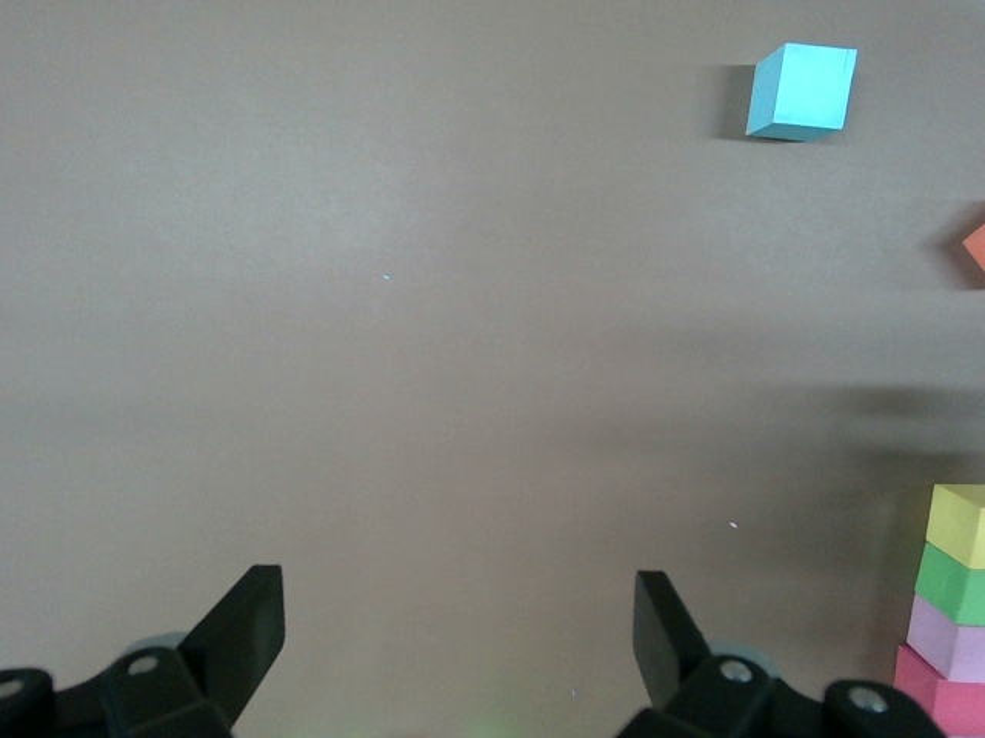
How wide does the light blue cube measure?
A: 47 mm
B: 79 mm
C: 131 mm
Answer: B
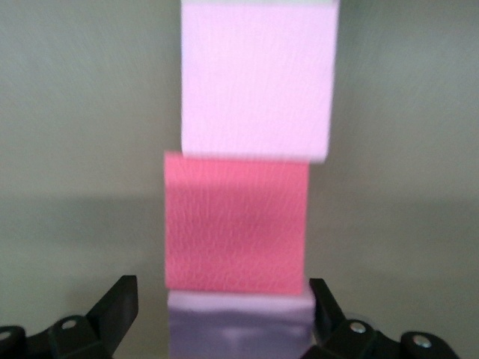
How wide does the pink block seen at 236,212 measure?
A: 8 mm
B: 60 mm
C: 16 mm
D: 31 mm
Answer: B
